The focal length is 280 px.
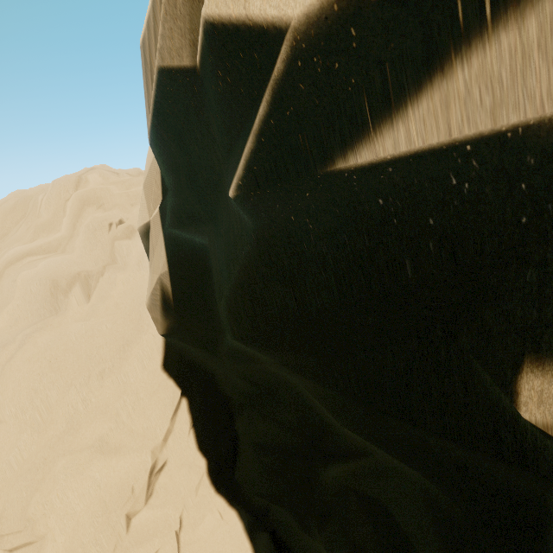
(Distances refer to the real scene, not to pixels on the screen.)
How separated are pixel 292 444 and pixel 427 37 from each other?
18.6 ft

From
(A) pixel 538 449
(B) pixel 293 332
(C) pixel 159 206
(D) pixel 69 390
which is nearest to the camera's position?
(A) pixel 538 449

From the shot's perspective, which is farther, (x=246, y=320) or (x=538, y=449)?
(x=246, y=320)

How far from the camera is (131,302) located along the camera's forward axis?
8.11 m

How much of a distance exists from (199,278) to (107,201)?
26.1ft

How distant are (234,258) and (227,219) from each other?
302mm

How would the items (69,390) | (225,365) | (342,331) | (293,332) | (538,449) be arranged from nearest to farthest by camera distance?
(538,449)
(342,331)
(293,332)
(225,365)
(69,390)

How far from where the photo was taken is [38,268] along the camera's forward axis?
8.17 meters

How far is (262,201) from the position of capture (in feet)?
4.46

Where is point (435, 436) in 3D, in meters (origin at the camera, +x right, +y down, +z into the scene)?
(0.92, 0.93, 1.61)

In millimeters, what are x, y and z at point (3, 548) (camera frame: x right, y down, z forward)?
(-5780, 5743, 5844)

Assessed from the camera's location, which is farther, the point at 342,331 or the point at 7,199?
the point at 7,199

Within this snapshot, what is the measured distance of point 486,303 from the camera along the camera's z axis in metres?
1.02

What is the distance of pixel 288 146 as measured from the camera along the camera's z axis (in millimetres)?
1102

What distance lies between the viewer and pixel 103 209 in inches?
379

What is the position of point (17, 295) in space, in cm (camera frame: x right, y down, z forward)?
(-732, 53, 782)

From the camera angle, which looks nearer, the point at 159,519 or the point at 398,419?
the point at 398,419

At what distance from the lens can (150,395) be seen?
738 cm

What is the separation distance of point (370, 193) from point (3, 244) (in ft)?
43.4

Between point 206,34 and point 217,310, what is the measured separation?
3542 millimetres

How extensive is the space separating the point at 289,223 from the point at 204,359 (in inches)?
274

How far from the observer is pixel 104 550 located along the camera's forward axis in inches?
240

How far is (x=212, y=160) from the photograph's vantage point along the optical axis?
1902 mm
